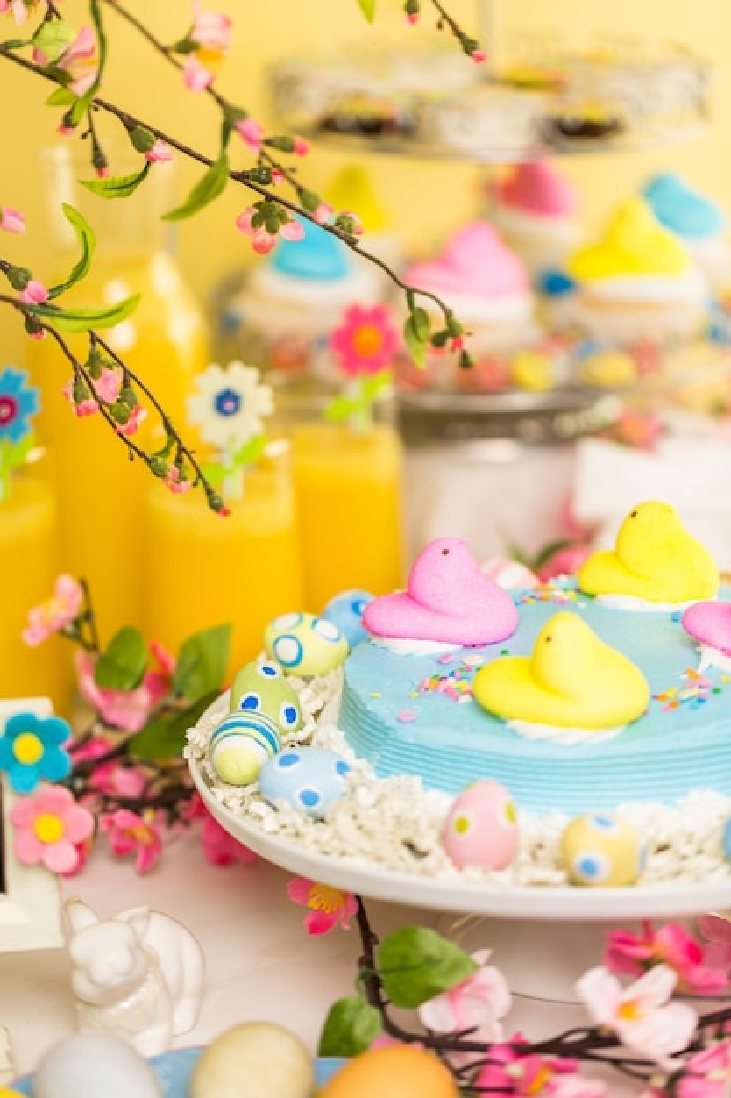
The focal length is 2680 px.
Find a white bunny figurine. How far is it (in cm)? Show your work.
Pixel: (134, 976)
Edge pixels: (72, 898), (181, 1032)
Size in pixels = sqrt((181 - 72)^2 + (1032 - 898)^2) = 173 px
Actual size: about 5.7 cm
Distance = focal length * actual size / size in pixels = 2680 * 5.7 / 173 = 88.3 cm
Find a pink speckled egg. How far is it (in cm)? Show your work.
Pixel: (481, 827)
Edge pixels: (477, 865), (488, 779)
Size in pixels = sqrt((488 - 477)^2 + (865 - 779)^2) = 87 px
Actual size: about 2.7 cm
Distance = focal length * actual size / size in pixels = 2680 * 2.7 / 87 = 83.2 cm
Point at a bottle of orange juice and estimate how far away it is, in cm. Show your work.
Pixel: (141, 344)
Edge pixels: (102, 635), (123, 155)
Size in pixels = sqrt((123 - 102)^2 + (635 - 155)^2) = 480 px
Actual size: about 21.4 cm
Distance = focal length * actual size / size in pixels = 2680 * 21.4 / 480 = 119.5 cm
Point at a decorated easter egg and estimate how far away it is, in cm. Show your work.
Pixel: (95, 1069)
Edge pixels: (37, 1067), (156, 1076)
Size in pixels = sqrt((156 - 37)^2 + (1076 - 1067)^2) = 119 px
Actual size: about 3.6 cm
Distance = focal length * actual size / size in pixels = 2680 * 3.6 / 119 = 81.1 cm
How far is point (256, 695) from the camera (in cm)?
92.9
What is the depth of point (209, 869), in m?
1.026
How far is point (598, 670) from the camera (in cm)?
86.5
